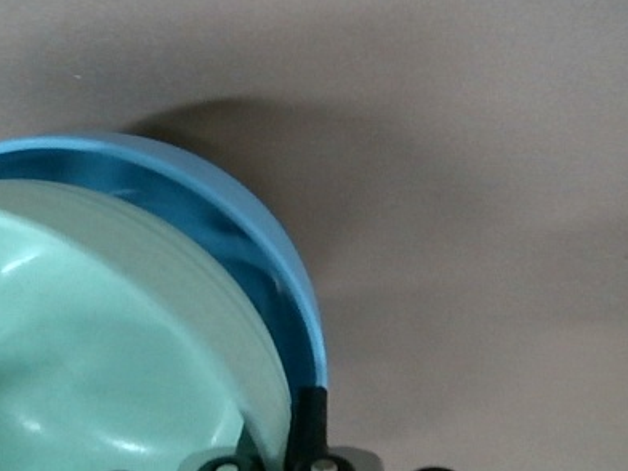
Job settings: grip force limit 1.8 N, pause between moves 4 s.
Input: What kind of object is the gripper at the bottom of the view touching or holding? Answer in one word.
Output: Bowl
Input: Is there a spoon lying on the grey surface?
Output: No, there isn't.
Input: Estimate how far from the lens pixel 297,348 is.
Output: Approx. 0.195 m
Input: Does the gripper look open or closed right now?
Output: It looks closed on the rim of a bowl.
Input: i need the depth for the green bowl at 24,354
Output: Approx. 0.192 m
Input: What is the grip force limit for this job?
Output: 1.8 N
